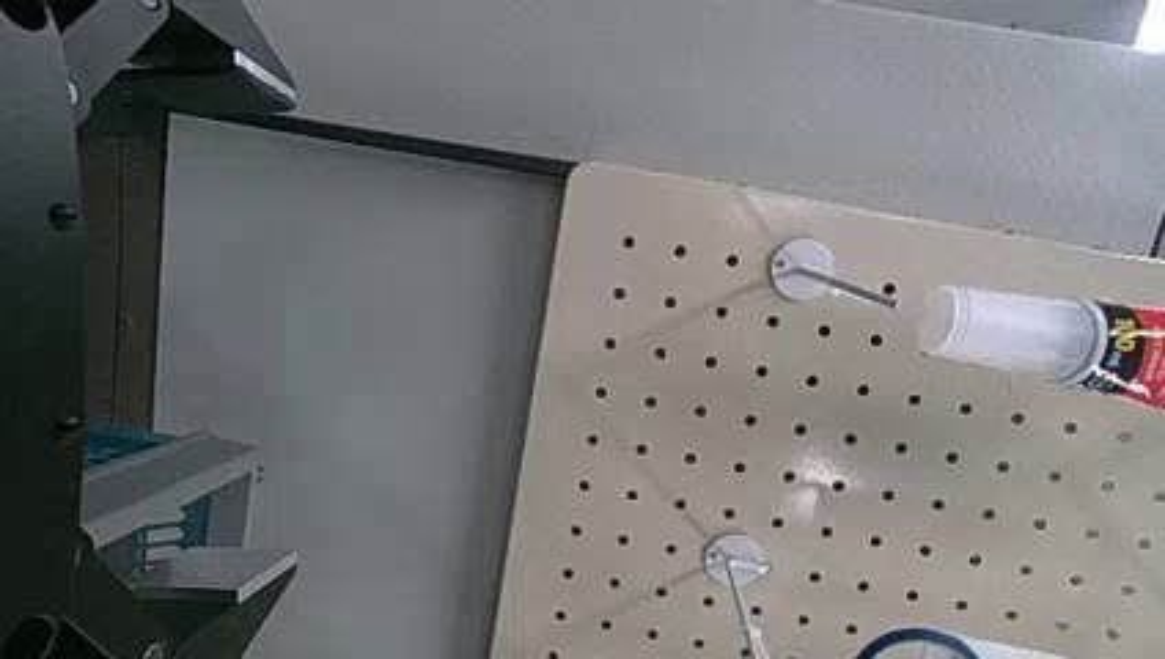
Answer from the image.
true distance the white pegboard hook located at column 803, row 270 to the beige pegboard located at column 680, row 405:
10.1 centimeters
